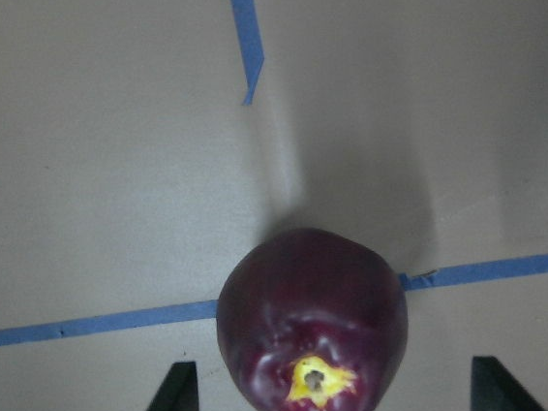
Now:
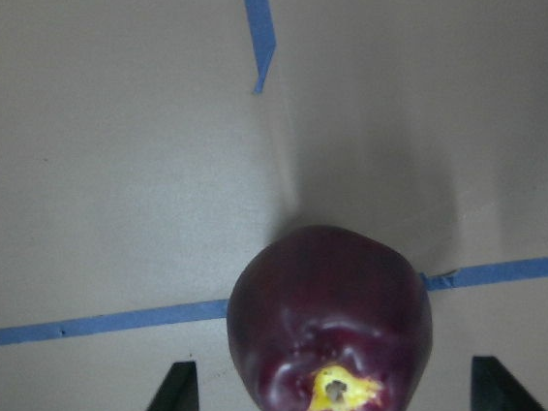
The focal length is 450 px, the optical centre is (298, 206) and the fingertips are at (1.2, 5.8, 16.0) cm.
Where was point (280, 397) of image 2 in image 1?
[262, 385]
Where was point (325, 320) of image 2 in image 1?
[303, 314]
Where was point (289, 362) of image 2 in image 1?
[270, 352]
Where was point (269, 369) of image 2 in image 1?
[252, 360]
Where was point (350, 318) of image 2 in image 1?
[326, 312]
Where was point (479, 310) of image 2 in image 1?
[457, 308]
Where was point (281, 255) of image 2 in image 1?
[265, 256]
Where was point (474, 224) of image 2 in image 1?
[452, 226]
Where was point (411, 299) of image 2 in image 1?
[386, 294]
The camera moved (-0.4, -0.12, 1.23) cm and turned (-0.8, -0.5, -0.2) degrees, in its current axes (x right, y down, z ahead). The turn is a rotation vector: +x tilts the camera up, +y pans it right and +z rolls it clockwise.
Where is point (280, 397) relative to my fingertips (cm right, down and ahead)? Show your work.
Match in image 1: (262, 385)
Lens distortion: small, but the parallax is too slight for a reliable depth
Estimated depth ≈ 14.9 cm
Right of the camera = (x − centre x) × depth / focal length = (280 − 298) × 14.9 / 450 = -0.6 cm
Down from the camera = (y − centre y) × depth / focal length = (397 − 206) × 14.9 / 450 = 6.3 cm
From the fingertips = (right, down, depth) − fingertips = (-0.6, 6.3, 14.9) − (1.2, 5.8, 16.0) = (-1.8, 0.5, -1.1) cm
Between the fingers? yes
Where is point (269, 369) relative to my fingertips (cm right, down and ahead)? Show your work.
Match in image 1: (252, 360)
Lens distortion: small
Without the rotation = (252, 360) rotated by (0.8, 0.5, 0.2) degrees = (256, 353)
Disparity in y = 353 − 369 = -16 px
Pixels from centre = 353 − 206 = 147 px
Depth = (focal length × move down − pixels from centre × move ahead) / disparity = (450 × (-0.12) − 147 × 1.23) / (-16) = (-54 − 180.81) / (-16) = -234.81 / (-16) = 14.7 cm
Right of the camera = (x − centre x) × depth / focal length = (269 − 298) × 14.7 / 450 = -0.9 cm
Down from the camera = (y − centre y) × depth / focal length = (369 − 206) × 14.7 / 450 = 5.3 cm
From the fingertips = (right, down, depth) − fingertips = (-0.9, 5.3, 14.7) − (1.2, 5.8, 16.0) = (-2.1, -0.5, -1.3) cm
Between the fingers? maybe
